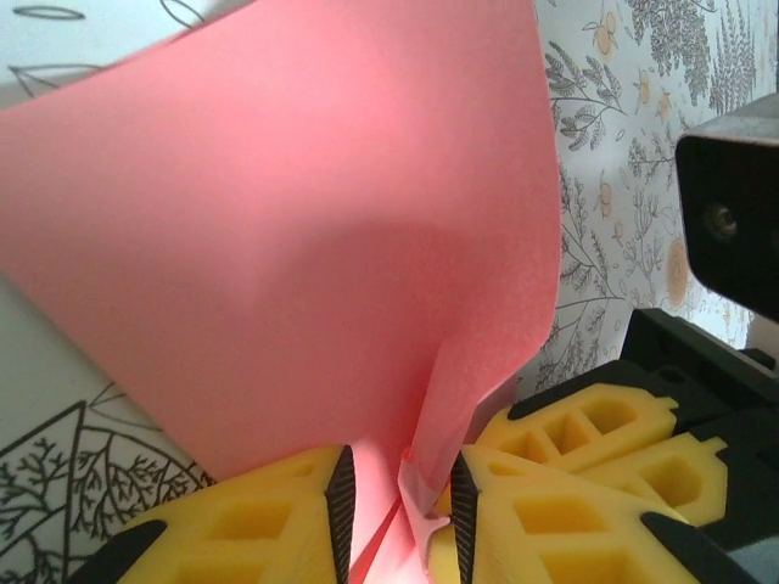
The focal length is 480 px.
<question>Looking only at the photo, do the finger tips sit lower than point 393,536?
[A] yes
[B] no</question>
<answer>[B]</answer>
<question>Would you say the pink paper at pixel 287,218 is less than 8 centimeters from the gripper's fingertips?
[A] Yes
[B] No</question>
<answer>[A]</answer>
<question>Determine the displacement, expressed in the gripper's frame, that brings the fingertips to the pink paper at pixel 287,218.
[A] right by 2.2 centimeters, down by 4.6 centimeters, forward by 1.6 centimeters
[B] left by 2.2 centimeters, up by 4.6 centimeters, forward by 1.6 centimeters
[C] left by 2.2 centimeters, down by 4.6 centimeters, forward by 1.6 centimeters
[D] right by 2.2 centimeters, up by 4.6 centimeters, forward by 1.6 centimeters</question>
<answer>[B]</answer>
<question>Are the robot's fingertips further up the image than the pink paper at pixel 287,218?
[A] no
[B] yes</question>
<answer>[A]</answer>
